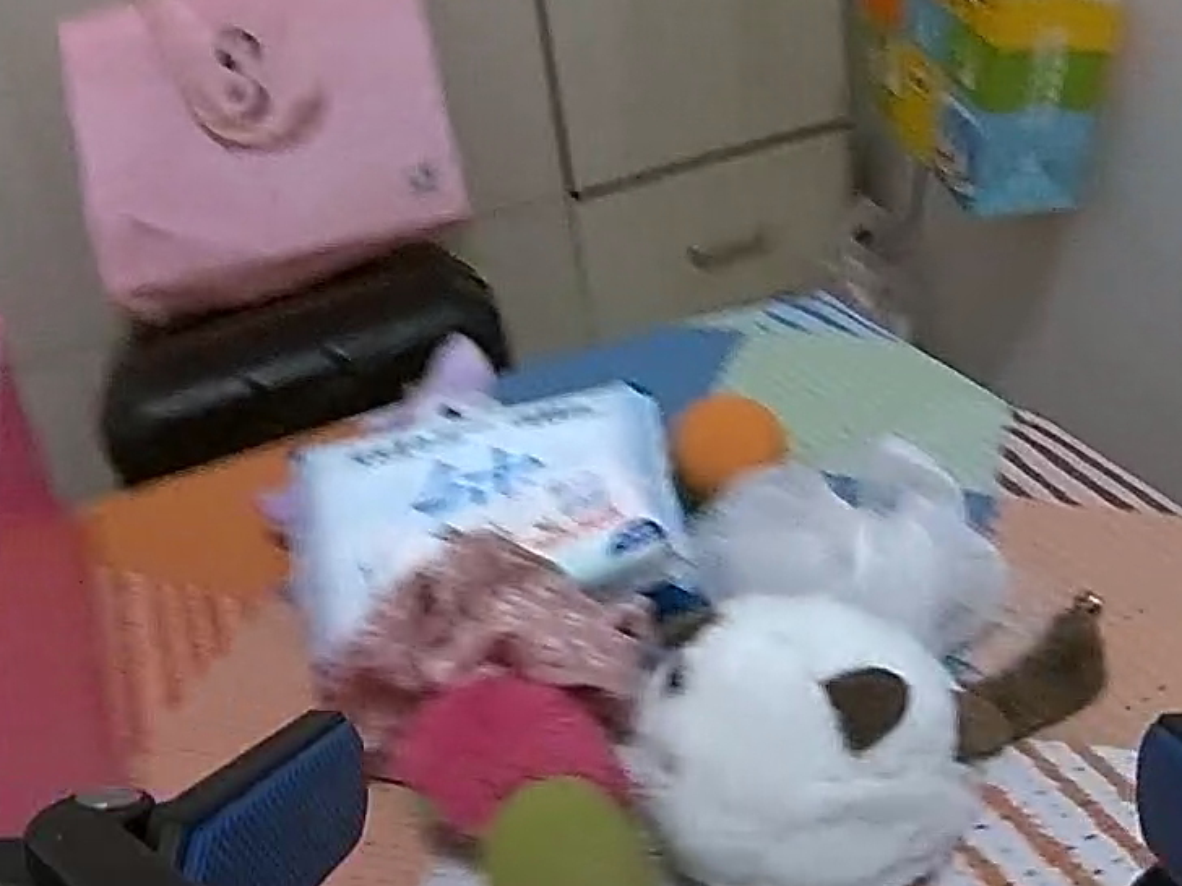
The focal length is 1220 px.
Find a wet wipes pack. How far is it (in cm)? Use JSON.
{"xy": [569, 474], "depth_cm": 36.4}
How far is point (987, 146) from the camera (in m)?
0.937
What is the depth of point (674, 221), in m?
1.291
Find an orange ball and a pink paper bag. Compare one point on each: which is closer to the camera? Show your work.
Orange ball: at (713, 438), depth: about 41.2 cm
Pink paper bag: at (262, 124), depth: about 91.6 cm
Compare the depths: 41.2 < 91.6
Closer: orange ball
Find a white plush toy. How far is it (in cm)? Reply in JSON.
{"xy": [804, 745], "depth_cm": 24.4}
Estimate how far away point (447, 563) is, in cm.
29.5
